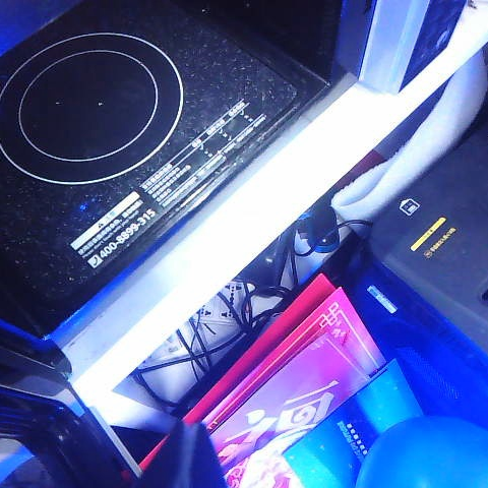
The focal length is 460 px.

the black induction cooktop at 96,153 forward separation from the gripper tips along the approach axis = 0.293 m.
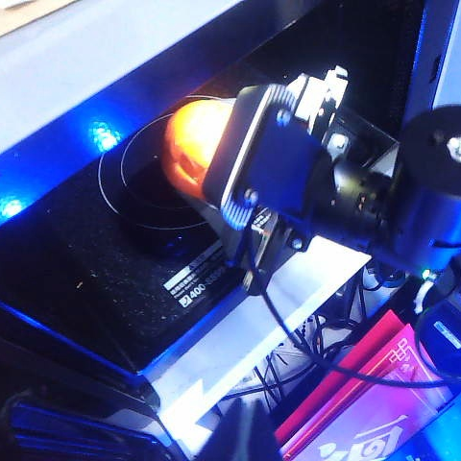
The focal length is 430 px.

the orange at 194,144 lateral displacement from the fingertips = Left 0.061 m.
